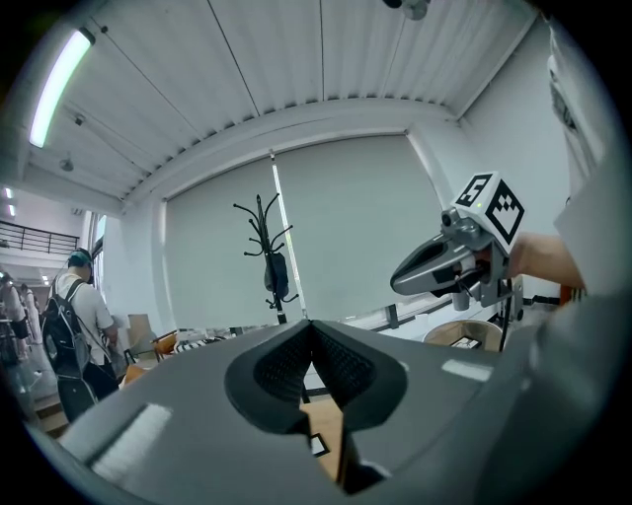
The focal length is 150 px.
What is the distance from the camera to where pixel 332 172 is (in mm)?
1497

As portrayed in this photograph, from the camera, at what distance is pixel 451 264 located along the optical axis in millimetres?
130

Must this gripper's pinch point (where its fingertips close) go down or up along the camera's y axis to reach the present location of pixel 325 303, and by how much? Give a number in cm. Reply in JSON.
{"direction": "down", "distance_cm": 45.2}

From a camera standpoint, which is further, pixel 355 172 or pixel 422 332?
pixel 355 172

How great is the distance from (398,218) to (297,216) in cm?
104.0

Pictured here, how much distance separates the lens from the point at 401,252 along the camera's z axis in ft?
4.49

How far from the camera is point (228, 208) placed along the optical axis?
1525 millimetres

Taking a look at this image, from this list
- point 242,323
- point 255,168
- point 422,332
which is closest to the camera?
point 422,332

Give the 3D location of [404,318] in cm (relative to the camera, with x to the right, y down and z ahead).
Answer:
(96.8, 73.3, 137.4)

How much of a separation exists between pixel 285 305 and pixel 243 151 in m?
1.76

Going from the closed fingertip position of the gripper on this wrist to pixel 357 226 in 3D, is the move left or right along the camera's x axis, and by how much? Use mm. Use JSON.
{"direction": "right", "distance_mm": 424}

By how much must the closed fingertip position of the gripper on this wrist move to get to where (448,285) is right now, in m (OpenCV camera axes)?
(0.151, -0.011, 0.028)

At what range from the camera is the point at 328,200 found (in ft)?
4.81

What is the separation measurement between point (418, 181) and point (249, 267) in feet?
6.92

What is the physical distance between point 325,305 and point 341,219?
0.85m

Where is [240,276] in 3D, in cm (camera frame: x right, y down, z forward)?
(-75.9, 27.6, 143.5)

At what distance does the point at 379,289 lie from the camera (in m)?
1.34

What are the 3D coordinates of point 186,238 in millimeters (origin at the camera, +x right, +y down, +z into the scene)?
(-1607, -149, 1534)

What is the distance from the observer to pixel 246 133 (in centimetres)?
131.6

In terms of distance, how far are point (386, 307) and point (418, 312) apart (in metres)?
0.42

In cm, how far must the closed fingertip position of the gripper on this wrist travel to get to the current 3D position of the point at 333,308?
134.6

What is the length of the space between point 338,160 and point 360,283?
53.03 inches

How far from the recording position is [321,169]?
1507 millimetres

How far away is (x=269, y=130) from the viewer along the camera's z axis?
4.453ft

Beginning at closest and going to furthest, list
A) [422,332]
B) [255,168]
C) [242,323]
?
[422,332]
[242,323]
[255,168]

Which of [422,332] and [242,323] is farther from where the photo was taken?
[242,323]
